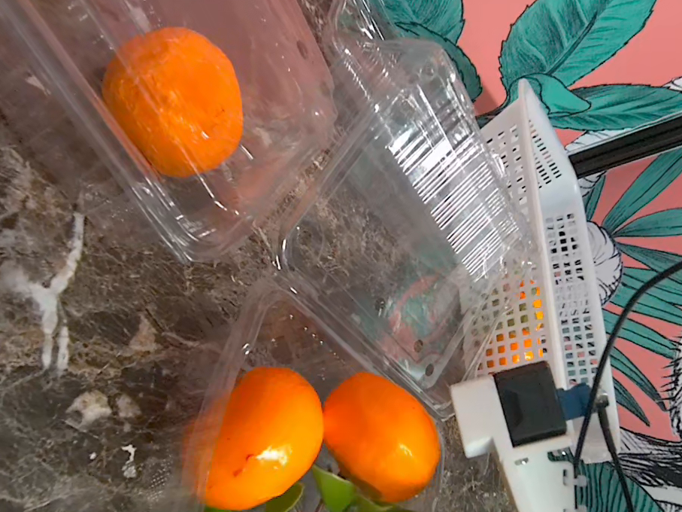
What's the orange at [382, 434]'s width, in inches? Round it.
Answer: 2 in.
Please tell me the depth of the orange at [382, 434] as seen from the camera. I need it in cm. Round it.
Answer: 21 cm.
